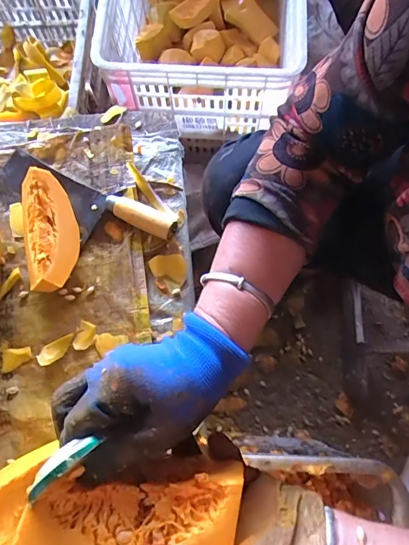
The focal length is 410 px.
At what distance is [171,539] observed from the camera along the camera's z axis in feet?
0.90

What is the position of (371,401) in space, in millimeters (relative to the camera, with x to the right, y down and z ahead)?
(314, 240, 785)

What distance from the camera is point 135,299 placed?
0.52 meters

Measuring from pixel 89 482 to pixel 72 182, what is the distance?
0.40 metres

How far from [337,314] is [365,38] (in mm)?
635

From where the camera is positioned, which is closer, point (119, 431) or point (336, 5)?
point (119, 431)

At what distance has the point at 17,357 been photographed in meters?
0.51

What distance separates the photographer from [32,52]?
2.309 ft

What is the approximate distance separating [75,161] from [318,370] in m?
0.57

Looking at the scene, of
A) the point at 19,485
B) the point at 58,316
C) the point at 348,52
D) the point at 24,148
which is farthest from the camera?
the point at 24,148

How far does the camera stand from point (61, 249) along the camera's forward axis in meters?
0.51

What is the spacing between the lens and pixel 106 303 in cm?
51.9

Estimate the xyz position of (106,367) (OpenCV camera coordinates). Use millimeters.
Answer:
(-66, 64, 282)

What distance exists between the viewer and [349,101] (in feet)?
0.91

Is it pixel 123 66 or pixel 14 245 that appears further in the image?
pixel 123 66

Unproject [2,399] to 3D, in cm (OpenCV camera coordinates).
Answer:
(-23.7, 14.7, 48.9)

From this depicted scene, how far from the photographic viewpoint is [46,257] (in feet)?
1.60

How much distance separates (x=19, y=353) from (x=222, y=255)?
0.32 m

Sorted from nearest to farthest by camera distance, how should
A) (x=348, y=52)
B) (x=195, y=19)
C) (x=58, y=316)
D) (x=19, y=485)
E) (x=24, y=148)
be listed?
(x=348, y=52)
(x=19, y=485)
(x=58, y=316)
(x=24, y=148)
(x=195, y=19)

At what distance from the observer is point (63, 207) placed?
528mm

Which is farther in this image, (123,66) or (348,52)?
(123,66)

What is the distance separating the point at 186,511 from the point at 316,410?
0.55m

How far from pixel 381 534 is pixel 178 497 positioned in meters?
0.14
